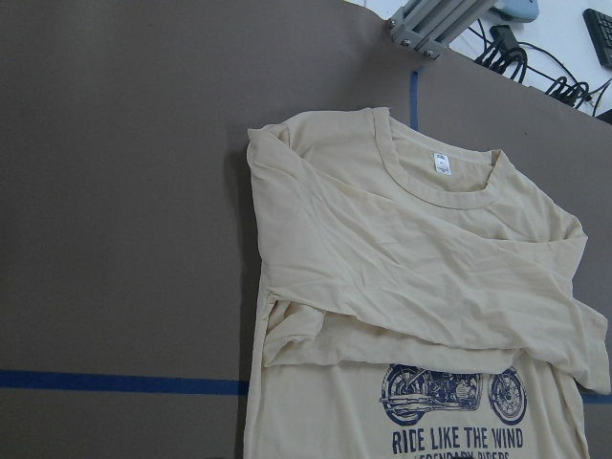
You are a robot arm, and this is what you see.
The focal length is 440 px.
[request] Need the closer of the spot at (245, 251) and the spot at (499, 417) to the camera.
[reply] spot at (245, 251)
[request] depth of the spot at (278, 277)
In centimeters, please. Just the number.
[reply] 35.2
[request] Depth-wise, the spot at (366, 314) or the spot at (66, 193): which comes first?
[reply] spot at (66, 193)
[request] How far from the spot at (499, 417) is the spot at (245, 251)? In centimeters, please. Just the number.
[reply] 28.8
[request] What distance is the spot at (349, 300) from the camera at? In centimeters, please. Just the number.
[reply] 37.3
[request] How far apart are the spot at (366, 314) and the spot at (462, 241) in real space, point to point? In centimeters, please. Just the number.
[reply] 15.2
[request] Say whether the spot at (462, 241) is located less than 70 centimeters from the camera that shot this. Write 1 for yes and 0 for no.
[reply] 1
